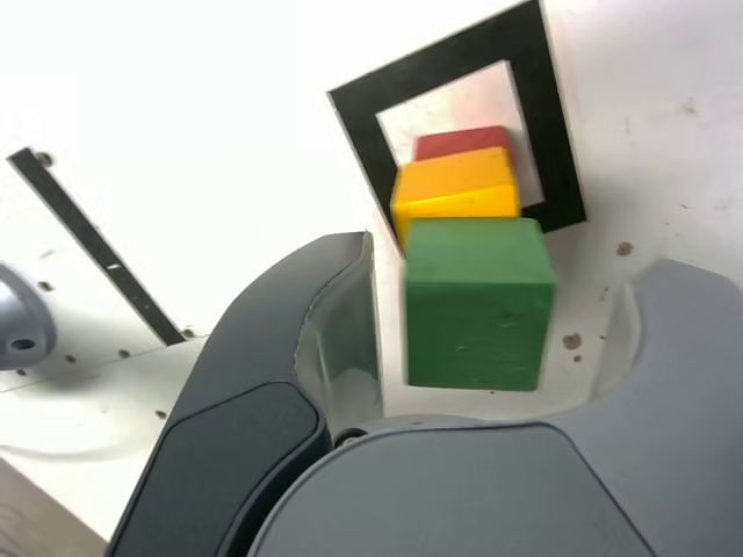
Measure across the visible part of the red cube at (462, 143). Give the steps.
Physical span ≈ 4.2 cm
Opposite edges: (416, 142), (509, 145)
Span in pixels = √((509 − 416)² + (145 − 142)²) = 93 px
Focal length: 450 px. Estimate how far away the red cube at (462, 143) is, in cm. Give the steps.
Distance = focal length × physical span ÷ span in pixels = 450 × 4.2 ÷ 93 = 20.3 cm
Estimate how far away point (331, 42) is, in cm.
20.1
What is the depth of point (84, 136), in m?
0.244
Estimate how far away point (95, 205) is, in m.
0.268
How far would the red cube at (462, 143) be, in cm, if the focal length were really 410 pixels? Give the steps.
Distance = focal length × physical span ÷ span in pixels = 410 × 4.2 ÷ 93 = 18.5 cm
